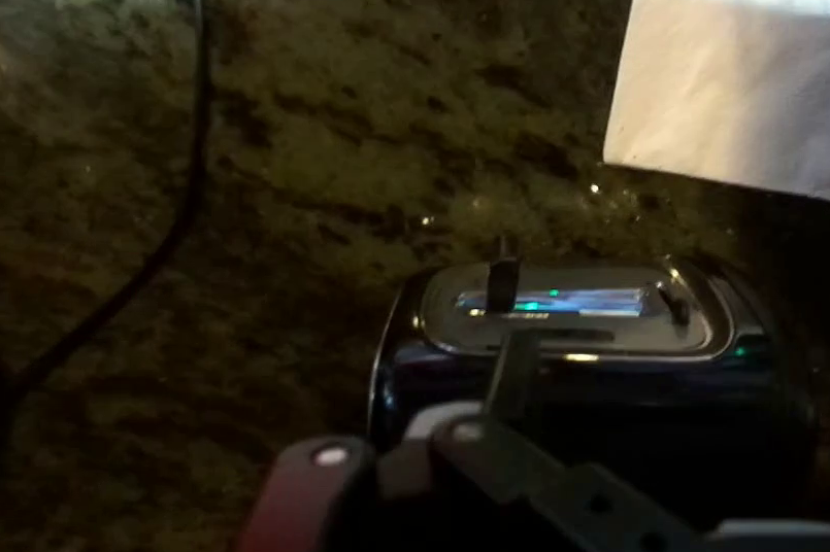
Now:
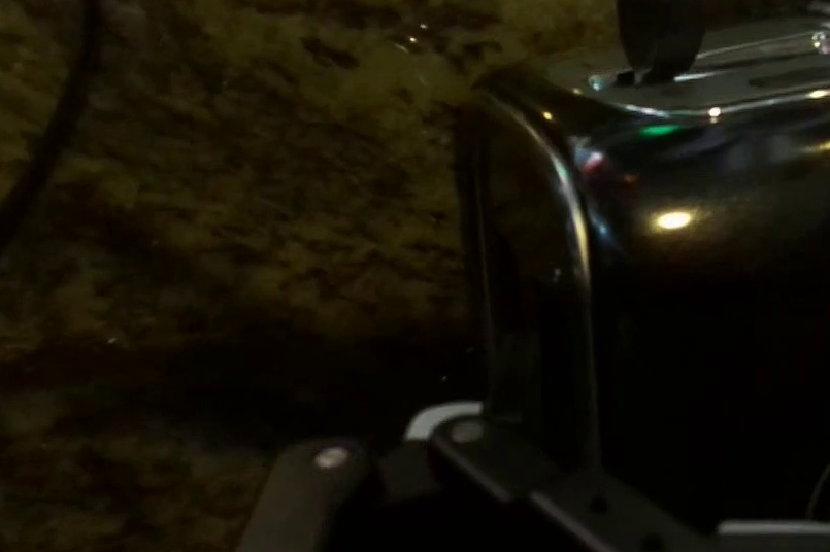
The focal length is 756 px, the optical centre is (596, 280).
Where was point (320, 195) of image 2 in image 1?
[309, 319]
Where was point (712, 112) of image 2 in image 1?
[473, 353]
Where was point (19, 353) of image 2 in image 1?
[107, 376]
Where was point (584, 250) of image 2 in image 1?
[365, 418]
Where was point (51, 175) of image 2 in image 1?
[151, 279]
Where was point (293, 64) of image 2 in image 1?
[308, 238]
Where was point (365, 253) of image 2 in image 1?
[333, 362]
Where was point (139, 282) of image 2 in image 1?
[186, 350]
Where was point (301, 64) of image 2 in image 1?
[313, 239]
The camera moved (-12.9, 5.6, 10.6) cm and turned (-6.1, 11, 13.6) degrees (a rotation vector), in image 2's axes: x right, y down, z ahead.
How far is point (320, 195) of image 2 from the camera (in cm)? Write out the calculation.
In image 1: (309, 319)
Lens distortion: small
Corrected for the turn = (309, 319) rotated by (6.1, -11, -13.6) degrees = (141, 330)
Disparity in x = 141 - 320 = -179 px
Pixels from centre = 141 - 596 = -455 px
Depth = (focal length * move right - pixels from centre * move ahead) / disparity = (756 * (-12.9) - (-455) * 10.6) / (-179) = (-9752.4 - (-4823)) / (-179) = -4929.4 / (-179) = 27.5 cm
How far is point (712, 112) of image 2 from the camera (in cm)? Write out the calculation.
In image 1: (473, 353)
Lens distortion: small
Corrected for the turn = (473, 353) rotated by (6.1, -11, -13.6) degrees = (332, 320)
Disparity in x = 332 - 712 = -380 px
Pixels from centre = 332 - 596 = -264 px
Depth = (focal length * move right - pixels from centre * move ahead) / disparity = (756 * (-12.9) - (-264) * 10.6) / (-380) = (-9752.4 - (-2798.4)) / (-380) = -6954 / (-380) = 18.3 cm
